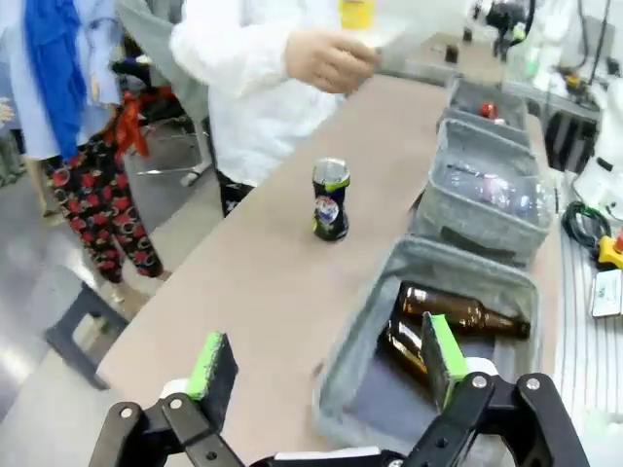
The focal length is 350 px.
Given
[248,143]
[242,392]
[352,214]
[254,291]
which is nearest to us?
[242,392]

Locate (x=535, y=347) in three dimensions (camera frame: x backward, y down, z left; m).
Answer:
(-0.345, 0.129, -0.265)

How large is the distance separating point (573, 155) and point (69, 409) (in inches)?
115.29

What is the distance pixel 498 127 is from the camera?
716 mm

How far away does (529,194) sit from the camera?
58.1 cm

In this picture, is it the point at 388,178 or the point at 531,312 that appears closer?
the point at 531,312

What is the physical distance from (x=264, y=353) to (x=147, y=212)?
1784 mm

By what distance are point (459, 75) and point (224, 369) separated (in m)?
2.016

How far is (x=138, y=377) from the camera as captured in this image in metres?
0.407

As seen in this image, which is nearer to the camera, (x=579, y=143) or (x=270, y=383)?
(x=270, y=383)

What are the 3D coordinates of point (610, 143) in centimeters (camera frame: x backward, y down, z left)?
(-69.2, -26.2, -82.2)

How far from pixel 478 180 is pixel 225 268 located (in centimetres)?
53.3

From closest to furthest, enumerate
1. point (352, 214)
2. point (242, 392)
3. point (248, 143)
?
point (242, 392) → point (352, 214) → point (248, 143)

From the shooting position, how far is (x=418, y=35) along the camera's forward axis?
2.653m

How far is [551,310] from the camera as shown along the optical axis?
462mm

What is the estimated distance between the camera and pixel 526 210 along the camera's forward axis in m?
0.564

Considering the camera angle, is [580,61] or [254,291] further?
[580,61]

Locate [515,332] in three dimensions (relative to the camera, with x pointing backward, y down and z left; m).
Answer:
(-0.402, 0.124, -0.269)

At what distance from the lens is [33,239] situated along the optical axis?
5.830 ft

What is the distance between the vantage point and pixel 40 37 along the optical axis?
0.571m

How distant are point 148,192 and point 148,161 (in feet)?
1.163

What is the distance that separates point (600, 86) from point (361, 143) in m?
2.109

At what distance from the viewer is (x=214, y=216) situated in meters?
1.903
